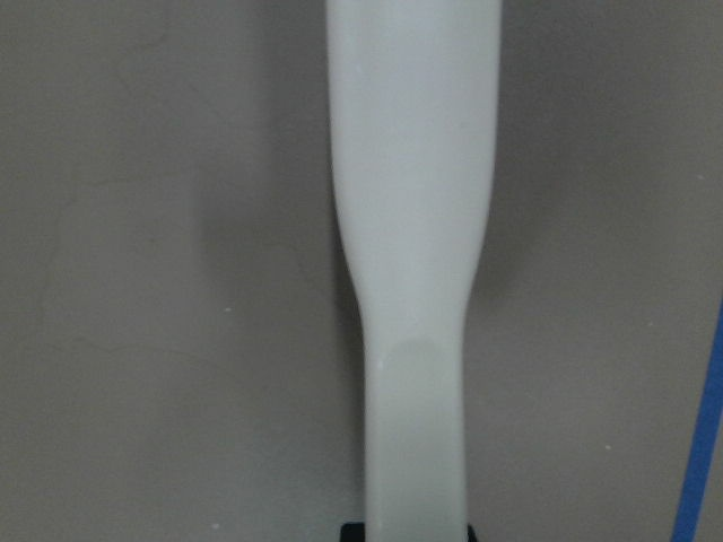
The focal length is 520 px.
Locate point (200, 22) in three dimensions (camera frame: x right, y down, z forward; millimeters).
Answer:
(-60, -92, 193)

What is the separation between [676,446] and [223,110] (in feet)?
0.768

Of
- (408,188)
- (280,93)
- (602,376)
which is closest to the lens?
(408,188)

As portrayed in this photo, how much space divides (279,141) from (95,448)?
0.158 meters

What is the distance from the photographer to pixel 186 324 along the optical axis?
0.218m

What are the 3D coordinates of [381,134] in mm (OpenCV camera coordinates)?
(4, -29, 114)

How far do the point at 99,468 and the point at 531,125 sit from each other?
0.766ft

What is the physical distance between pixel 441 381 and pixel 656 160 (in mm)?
140

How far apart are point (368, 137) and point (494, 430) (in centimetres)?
15.7

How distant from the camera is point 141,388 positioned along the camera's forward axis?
0.225 m

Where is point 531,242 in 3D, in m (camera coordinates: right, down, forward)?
(0.067, -0.011, 0.206)

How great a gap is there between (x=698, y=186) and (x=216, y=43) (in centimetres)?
19.1

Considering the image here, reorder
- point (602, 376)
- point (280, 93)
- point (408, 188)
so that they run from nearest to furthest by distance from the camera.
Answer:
point (408, 188)
point (280, 93)
point (602, 376)

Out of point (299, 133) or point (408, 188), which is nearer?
point (408, 188)

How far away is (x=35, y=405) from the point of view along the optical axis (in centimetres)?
22.8

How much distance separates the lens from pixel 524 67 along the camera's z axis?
0.630ft

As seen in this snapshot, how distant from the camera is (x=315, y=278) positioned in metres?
0.212

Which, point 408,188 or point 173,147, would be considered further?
point 173,147

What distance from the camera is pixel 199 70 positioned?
0.645 ft

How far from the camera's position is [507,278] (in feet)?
0.688

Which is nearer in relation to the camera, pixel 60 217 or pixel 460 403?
pixel 460 403

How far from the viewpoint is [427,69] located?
0.365ft

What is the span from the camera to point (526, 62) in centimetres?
19.2
